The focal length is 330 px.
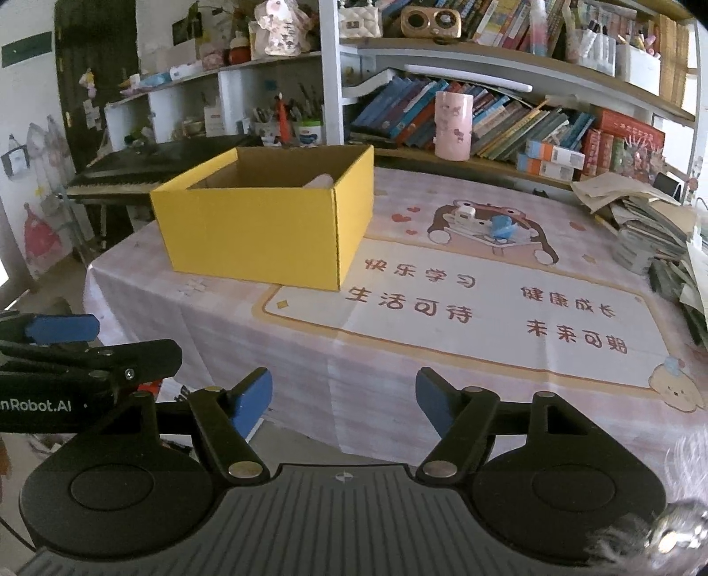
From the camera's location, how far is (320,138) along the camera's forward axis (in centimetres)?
87.2

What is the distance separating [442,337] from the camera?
0.31 metres

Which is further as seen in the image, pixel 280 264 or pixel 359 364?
pixel 280 264

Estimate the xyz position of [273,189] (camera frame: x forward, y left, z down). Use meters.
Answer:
(0.307, 0.067, -0.103)

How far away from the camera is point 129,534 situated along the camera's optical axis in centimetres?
3.4

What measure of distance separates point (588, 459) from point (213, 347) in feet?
1.29

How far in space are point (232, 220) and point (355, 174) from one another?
0.15 m

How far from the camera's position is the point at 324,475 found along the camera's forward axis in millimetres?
55

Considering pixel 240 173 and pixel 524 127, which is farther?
pixel 524 127

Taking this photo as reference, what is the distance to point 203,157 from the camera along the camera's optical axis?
0.82m

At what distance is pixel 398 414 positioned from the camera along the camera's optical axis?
0.31 metres

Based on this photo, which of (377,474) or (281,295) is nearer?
(377,474)

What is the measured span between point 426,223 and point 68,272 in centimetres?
259.8

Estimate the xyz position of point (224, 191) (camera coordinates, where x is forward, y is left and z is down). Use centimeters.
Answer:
(32.2, 12.4, -10.9)

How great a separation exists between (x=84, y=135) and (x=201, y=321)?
236.3 centimetres

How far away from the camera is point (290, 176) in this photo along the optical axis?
51.5 cm

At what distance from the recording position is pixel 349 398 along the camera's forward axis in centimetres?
32.0
